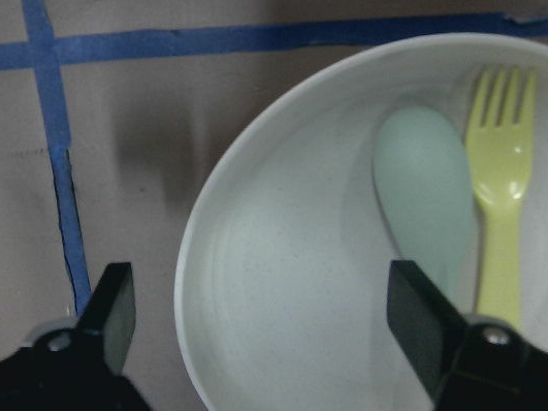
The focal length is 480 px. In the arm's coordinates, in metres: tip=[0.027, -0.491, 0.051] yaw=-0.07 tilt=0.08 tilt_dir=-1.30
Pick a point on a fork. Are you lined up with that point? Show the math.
Fork: pixel (501, 126)
Spot straight below the gripper: (252, 223)
Offset right in the picture ≈ 0.092 m
Offset up in the picture ≈ 0.043 m
Picture right, in the arm's axes = (cos(yaw), sin(yaw)) = (cos(-0.07), sin(-0.07)) = (0.998, -0.070)
Picture up, in the arm's axes = (-sin(yaw), cos(yaw)) = (0.070, 0.998)
Move = offset right × picture right + offset up × picture up = 0.092 × (0.998, -0.070) + 0.043 × (0.070, 0.998) = (0.095, 0.036) m
Target = tip + move = (0.027, -0.491) + (0.095, 0.036) = (0.122, -0.455) m
Length of the move = √(0.095² + 0.036²) = 0.102 m
Lined up (within 0.02 m)? 0.102 ≥ 0.02, so no
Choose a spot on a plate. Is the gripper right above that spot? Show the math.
Plate: pixel (287, 246)
Spot straight below the gripper: (252, 223)
Offset right in the picture ≈ 0.015 m
Offset up in the picture ≈ -0.012 m
Picture right, in the arm's axes = (cos(yaw), sin(yaw)) = (cos(-0.07), sin(-0.07)) = (0.998, -0.070)
Picture up, in the arm's axes = (-sin(yaw), cos(yaw)) = (0.070, 0.998)
Move = offset right × picture right + offset up × picture up = 0.015 × (0.998, -0.070) + (-0.012) × (0.070, 0.998) = (0.014, -0.013) m
Target = tip + move = (0.027, -0.491) + (0.014, -0.013) = (0.041, -0.504) m
Length of the move = √(0.014² + (-0.013)²) = 0.019 m
Lined up (within 0.02 m)? 0.019 < 0.02, so yes
